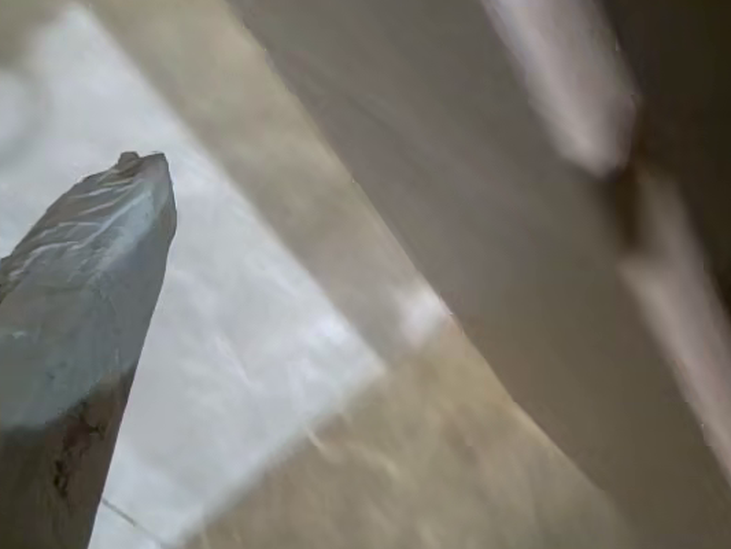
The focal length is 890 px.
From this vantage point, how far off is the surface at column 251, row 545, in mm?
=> around 726mm
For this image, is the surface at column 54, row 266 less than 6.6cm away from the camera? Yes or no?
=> no
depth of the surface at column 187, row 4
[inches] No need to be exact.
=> around 22in
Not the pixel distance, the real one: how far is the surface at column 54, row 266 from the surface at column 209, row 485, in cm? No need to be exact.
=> around 66cm
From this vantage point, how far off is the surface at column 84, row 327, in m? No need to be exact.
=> around 0.09m
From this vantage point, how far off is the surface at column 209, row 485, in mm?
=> around 734mm
